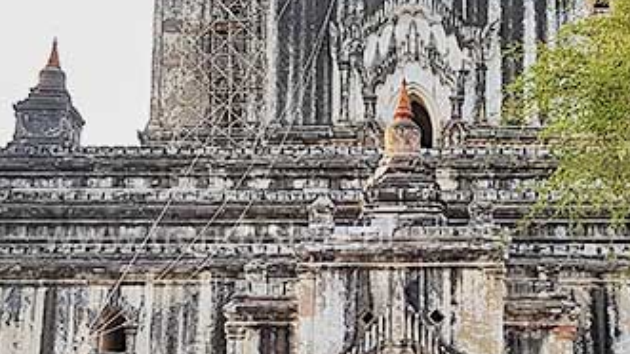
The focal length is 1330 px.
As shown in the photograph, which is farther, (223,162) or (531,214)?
(223,162)

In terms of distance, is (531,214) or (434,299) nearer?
(531,214)

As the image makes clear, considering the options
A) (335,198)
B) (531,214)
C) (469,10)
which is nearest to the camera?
(531,214)

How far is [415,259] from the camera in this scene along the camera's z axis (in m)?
25.3

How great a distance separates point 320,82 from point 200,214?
22.6 feet

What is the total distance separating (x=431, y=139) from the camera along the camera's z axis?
122 ft

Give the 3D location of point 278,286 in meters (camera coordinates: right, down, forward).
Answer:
(-0.75, 2.29, 27.89)

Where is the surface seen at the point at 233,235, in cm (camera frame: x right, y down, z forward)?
(-195, 139, 3209)

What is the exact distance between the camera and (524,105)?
1618 cm

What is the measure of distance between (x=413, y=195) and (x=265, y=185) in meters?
7.19

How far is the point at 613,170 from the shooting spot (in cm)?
1547

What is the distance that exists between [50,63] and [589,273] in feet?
62.2

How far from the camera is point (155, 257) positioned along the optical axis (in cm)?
2991

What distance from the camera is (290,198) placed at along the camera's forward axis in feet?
107

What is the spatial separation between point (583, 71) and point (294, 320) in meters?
12.4

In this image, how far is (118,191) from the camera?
3374cm

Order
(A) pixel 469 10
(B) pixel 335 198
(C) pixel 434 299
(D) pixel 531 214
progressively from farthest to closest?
(A) pixel 469 10
(B) pixel 335 198
(C) pixel 434 299
(D) pixel 531 214

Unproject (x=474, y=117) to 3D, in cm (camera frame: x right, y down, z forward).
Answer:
(445, -167, 3675)

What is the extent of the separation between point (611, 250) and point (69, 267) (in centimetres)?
1210

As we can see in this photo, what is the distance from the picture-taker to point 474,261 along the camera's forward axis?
25240mm

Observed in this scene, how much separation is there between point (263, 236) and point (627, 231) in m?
8.67

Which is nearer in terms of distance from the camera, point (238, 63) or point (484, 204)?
point (484, 204)

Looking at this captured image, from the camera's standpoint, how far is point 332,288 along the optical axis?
25477 mm
